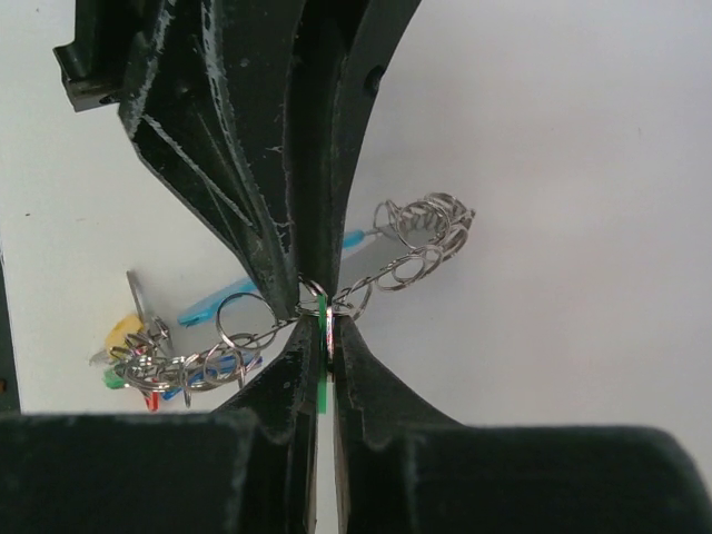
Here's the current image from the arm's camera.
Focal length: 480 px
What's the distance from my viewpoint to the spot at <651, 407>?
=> 45.0cm.
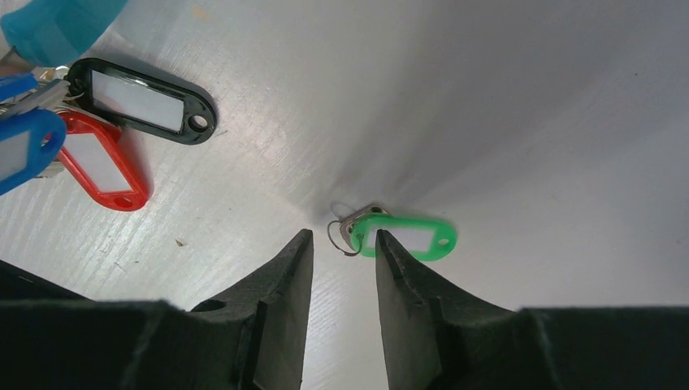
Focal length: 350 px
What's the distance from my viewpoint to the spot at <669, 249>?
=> 16.5cm.
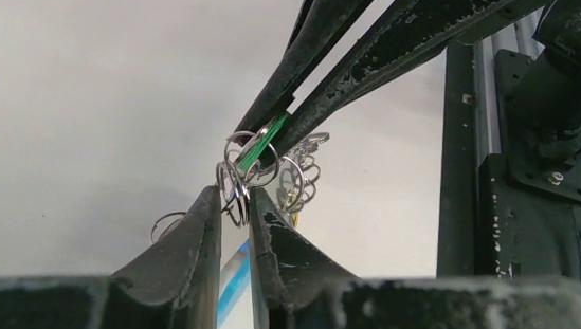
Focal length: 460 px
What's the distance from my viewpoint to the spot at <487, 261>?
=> 34.5cm.
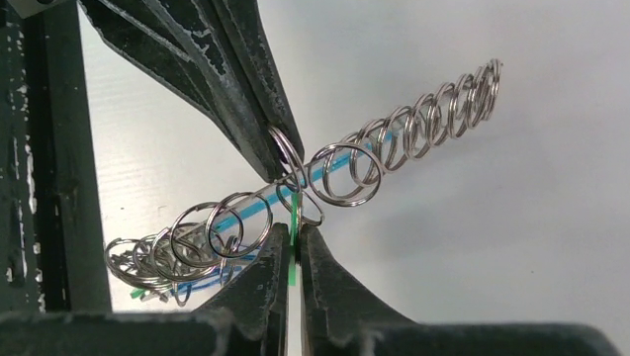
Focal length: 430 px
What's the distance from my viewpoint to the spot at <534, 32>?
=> 31.2cm.
